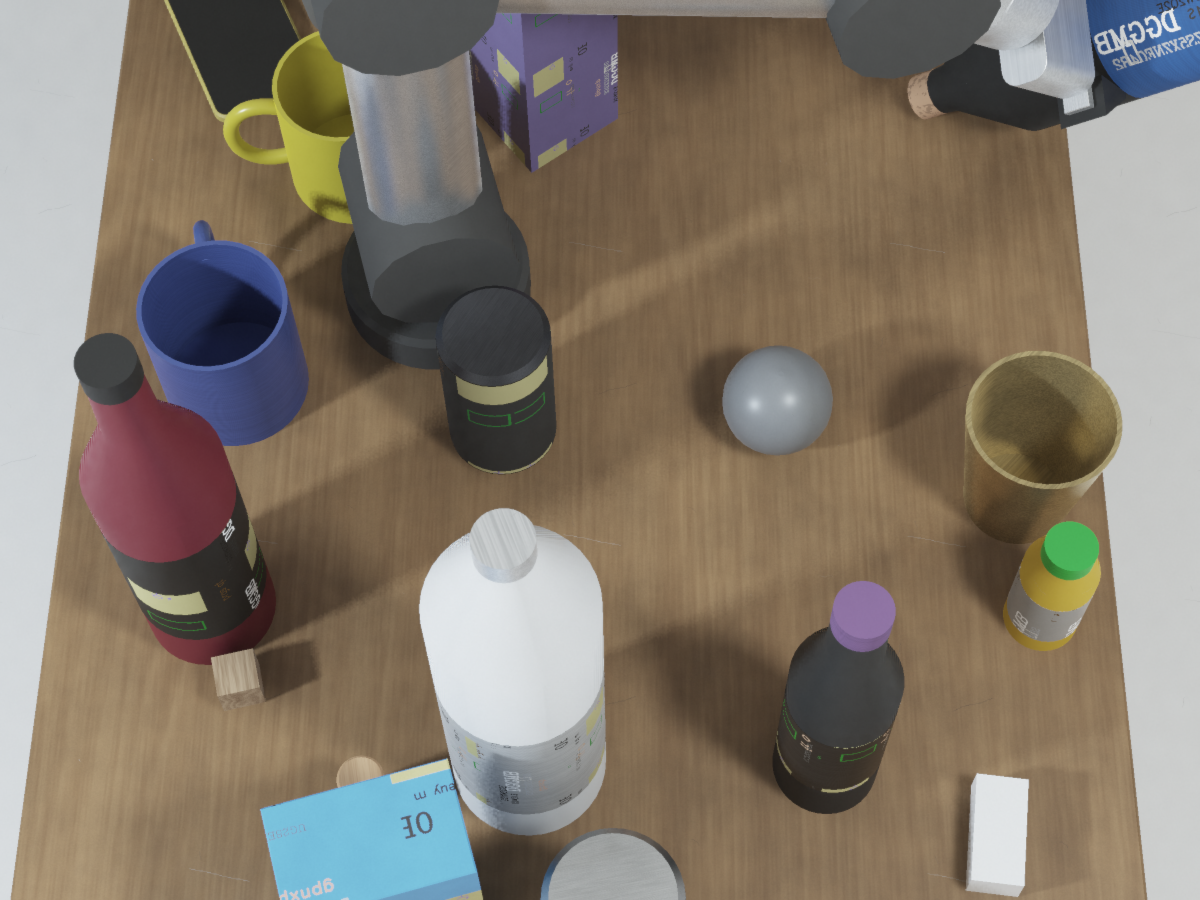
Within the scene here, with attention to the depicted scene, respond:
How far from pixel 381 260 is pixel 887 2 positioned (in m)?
0.33

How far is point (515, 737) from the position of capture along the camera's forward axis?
108.4 cm

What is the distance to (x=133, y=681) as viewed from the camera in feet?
4.19

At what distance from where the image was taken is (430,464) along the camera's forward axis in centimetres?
134.0

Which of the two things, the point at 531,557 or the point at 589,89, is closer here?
the point at 531,557

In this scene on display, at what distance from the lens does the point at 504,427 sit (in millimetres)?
1276

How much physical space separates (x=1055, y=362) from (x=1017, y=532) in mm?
107

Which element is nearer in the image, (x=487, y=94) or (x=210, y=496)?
(x=210, y=496)

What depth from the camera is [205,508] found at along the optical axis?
3.682 ft

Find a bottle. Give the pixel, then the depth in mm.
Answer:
(518,672), 1020 mm

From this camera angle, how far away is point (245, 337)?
1377 mm

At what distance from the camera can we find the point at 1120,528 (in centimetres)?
202.8

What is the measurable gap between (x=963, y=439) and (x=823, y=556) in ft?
0.39

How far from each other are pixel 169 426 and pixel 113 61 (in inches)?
50.59

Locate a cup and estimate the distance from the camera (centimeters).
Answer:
(1035, 442), 132.1 centimeters

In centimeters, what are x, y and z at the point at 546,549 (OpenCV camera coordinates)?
(-2.5, 4.6, 101.2)

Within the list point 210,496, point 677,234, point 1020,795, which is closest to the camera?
point 210,496

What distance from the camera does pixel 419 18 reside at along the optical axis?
1.07m

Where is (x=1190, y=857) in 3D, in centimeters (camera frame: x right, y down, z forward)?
(51.1, 35.3, 188.7)
